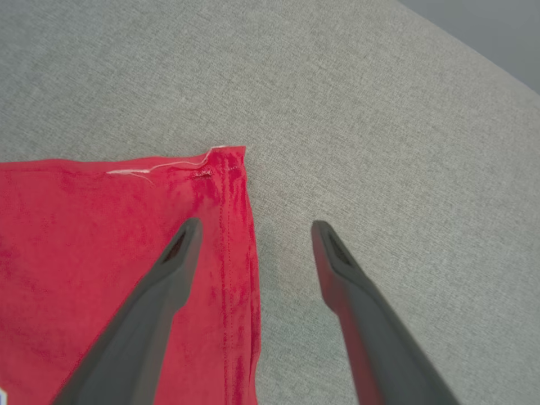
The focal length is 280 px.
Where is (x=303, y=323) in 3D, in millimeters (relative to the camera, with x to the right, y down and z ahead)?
(22, 81, 187)

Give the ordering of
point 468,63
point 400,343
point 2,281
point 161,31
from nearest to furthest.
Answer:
point 400,343 → point 2,281 → point 161,31 → point 468,63

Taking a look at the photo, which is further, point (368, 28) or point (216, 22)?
point (368, 28)

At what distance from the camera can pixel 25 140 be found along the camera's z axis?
0.16 meters

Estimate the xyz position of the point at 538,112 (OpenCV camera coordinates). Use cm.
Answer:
(23.7, -8.0, 25.4)

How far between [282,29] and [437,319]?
23.9 cm

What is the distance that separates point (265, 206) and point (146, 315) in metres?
0.13

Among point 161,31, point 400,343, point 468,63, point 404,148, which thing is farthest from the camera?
point 468,63

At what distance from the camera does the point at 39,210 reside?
0.517ft

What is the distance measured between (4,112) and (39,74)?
0.111ft

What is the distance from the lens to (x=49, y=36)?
6.70 inches

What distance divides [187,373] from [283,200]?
127 mm

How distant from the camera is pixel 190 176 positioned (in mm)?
172

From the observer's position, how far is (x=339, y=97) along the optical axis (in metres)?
0.21

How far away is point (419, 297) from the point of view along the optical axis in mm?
204

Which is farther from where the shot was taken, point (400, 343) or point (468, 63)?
point (468, 63)

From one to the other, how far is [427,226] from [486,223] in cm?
5.2

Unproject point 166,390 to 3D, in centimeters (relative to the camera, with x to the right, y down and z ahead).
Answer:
(-6.5, 11.8, 16.6)

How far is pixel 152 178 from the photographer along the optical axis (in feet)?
0.56

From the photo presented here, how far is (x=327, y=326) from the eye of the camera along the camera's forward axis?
190 millimetres

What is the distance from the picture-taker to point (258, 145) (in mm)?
190

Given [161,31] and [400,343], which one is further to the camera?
[161,31]

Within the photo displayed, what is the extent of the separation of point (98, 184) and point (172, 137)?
56 millimetres
